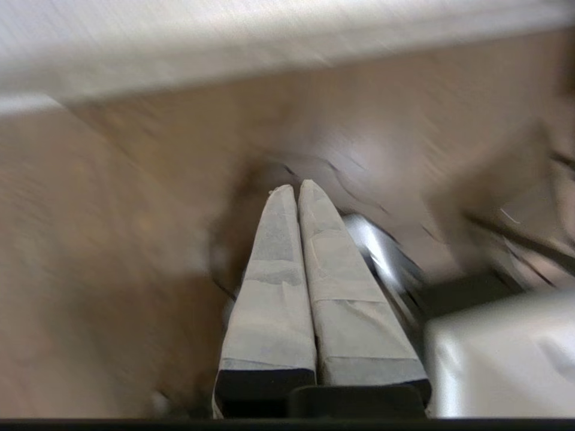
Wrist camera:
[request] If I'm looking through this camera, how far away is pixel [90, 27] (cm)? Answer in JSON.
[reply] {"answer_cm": 24}
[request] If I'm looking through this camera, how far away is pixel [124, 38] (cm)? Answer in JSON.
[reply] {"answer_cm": 24}
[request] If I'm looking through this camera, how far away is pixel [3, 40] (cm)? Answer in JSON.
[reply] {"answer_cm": 22}
